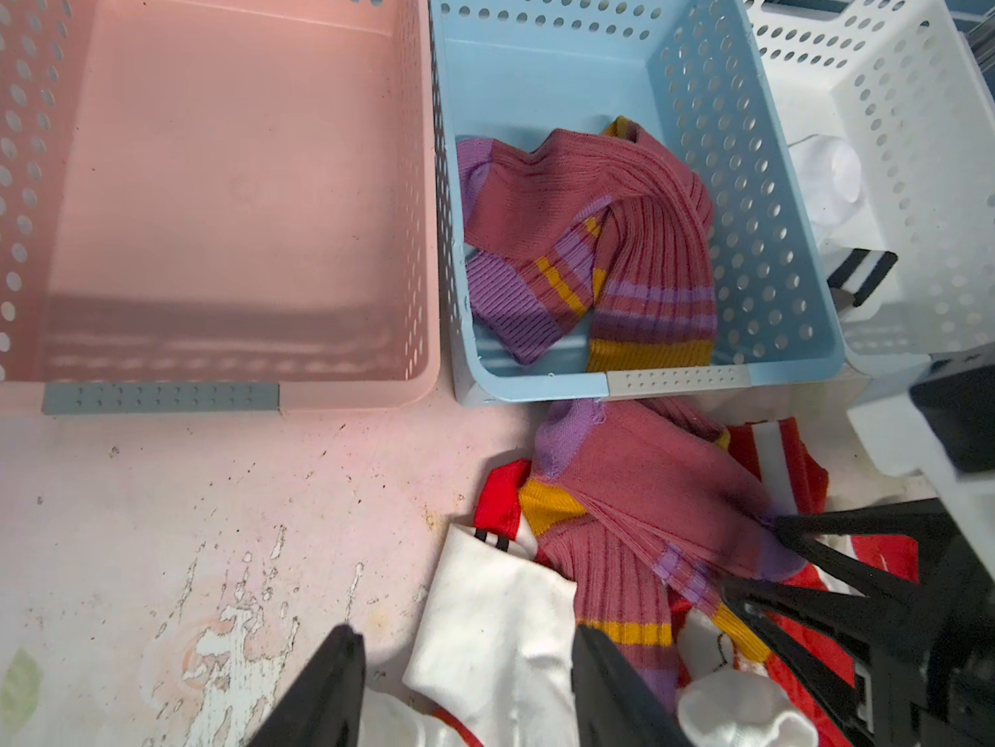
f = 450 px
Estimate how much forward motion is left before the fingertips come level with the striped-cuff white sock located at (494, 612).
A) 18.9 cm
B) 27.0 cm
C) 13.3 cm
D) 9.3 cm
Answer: D)
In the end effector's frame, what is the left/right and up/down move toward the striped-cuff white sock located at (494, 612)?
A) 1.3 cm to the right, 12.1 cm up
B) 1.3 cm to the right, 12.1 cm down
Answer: B)
